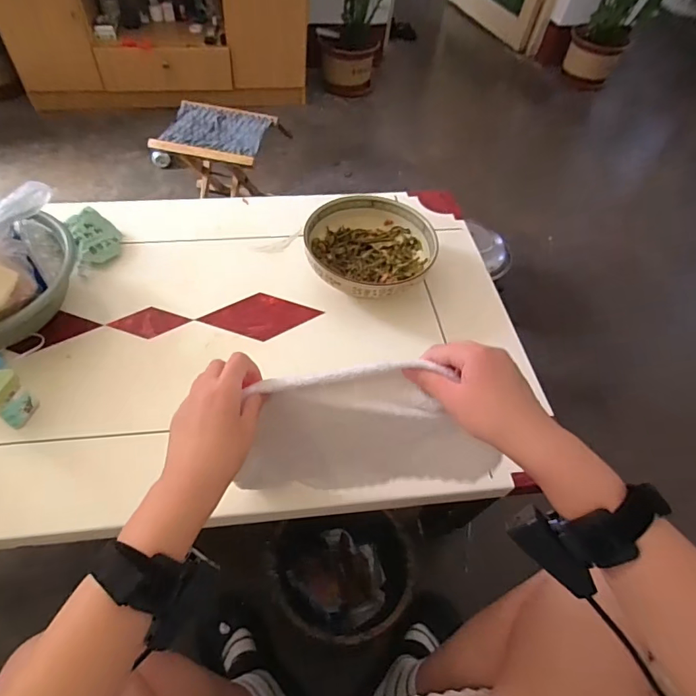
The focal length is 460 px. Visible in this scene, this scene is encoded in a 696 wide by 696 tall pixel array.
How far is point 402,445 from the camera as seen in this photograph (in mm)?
464

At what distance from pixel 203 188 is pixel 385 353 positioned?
3.214 ft

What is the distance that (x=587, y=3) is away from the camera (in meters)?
2.043

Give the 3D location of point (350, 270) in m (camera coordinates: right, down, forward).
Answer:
(0.002, -0.131, 0.794)

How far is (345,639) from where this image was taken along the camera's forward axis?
643 millimetres

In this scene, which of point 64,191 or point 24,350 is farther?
point 64,191

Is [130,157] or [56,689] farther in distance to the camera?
[130,157]

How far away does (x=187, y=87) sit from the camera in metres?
1.792

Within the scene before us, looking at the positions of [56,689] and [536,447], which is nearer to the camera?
[56,689]

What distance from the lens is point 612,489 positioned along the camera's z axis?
0.327 meters

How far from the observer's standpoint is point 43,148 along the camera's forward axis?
1655 mm

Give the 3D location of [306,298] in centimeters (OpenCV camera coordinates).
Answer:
(-7.4, -8.3, 77.3)

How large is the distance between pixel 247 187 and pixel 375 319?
2.930 feet

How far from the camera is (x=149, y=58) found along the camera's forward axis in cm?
170.3

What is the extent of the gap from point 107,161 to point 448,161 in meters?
1.285

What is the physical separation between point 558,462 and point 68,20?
204.2 cm

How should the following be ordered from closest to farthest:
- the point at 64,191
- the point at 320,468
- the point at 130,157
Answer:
the point at 320,468, the point at 64,191, the point at 130,157

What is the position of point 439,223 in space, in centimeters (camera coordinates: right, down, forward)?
(17.6, -24.4, 93.1)

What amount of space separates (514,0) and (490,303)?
7.454 ft

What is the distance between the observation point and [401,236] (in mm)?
845

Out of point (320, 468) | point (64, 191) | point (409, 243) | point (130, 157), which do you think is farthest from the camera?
point (130, 157)

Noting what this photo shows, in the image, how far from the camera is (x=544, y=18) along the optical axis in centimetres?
223.5

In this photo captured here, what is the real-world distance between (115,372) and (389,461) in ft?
1.430
